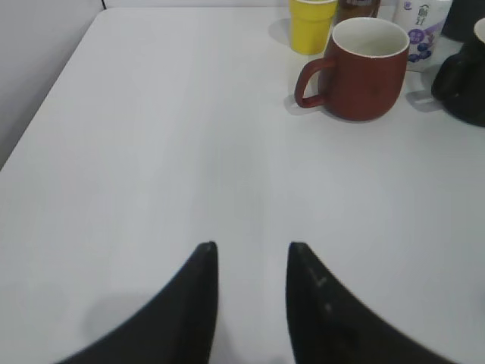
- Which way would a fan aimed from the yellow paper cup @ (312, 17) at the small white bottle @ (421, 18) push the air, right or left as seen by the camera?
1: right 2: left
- 1
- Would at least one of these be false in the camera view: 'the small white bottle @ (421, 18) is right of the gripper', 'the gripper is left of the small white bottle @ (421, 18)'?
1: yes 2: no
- 2
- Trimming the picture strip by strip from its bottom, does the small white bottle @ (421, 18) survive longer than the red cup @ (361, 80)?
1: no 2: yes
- 2
